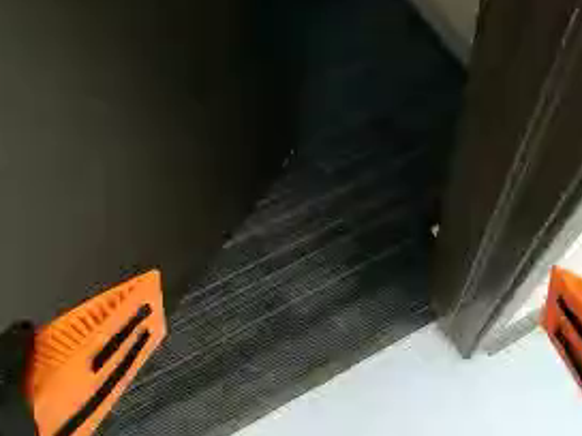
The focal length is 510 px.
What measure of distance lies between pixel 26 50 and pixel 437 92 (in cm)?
86.5

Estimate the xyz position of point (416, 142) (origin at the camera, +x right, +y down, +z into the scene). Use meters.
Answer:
(0.275, -0.169, 1.094)

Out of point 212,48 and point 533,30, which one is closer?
point 533,30

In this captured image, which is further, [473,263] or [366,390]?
[366,390]

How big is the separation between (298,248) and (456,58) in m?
0.594

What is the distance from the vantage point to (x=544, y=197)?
361 millimetres

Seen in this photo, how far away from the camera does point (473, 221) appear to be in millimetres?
505

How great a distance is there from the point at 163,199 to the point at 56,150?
23.8 cm

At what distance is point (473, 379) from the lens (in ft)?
3.038

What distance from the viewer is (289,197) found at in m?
1.091

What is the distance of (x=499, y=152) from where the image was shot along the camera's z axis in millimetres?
381

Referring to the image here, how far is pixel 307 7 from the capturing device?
130.3cm

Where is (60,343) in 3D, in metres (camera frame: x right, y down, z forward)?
(-0.060, 0.032, 0.145)

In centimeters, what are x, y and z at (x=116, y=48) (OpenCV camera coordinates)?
(-20.6, -20.4, 61.3)

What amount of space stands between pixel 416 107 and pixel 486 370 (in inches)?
22.48

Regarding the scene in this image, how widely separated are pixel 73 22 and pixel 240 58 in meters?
0.309

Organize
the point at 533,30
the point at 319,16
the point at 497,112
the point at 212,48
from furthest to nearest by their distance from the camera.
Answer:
the point at 319,16, the point at 212,48, the point at 497,112, the point at 533,30

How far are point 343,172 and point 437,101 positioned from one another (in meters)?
0.280

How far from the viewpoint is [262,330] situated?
0.993 meters

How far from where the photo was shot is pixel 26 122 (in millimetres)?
571

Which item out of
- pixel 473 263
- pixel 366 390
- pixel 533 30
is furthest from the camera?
pixel 366 390

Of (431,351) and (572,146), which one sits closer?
(572,146)

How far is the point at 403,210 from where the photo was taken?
1.039 metres
